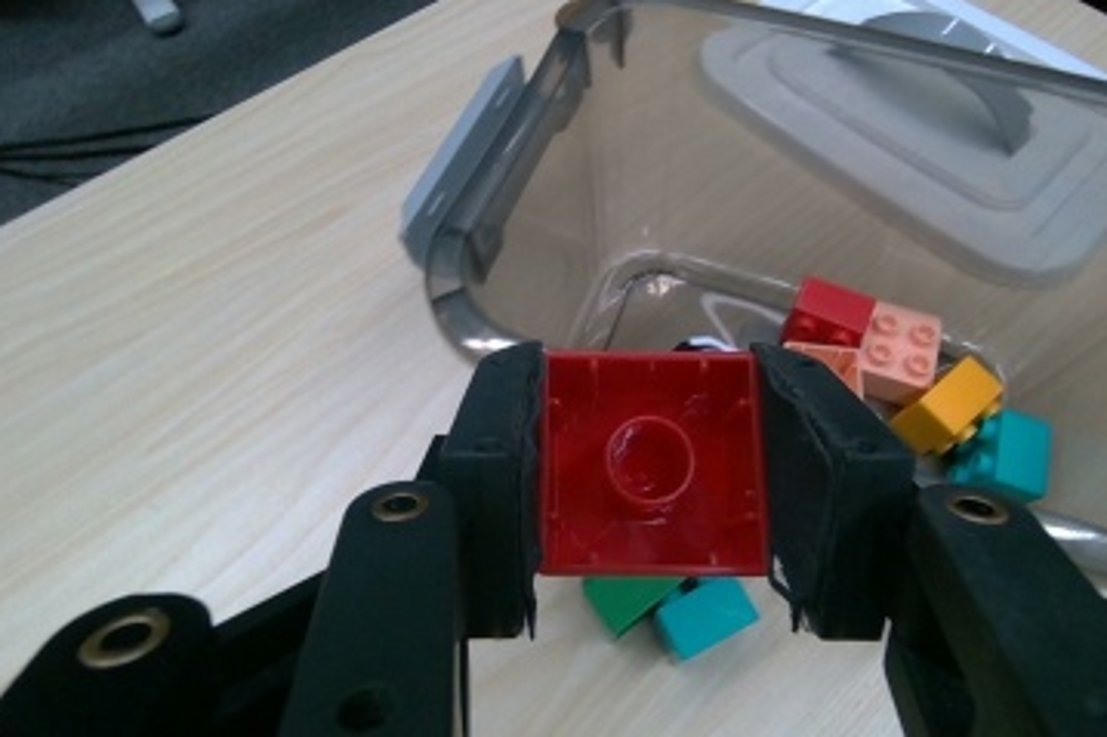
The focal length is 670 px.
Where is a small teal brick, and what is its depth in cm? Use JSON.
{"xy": [710, 612], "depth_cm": 23.5}
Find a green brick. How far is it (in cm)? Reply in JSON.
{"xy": [624, 596], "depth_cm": 23.8}
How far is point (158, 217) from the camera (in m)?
0.362
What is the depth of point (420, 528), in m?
0.068
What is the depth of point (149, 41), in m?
1.410
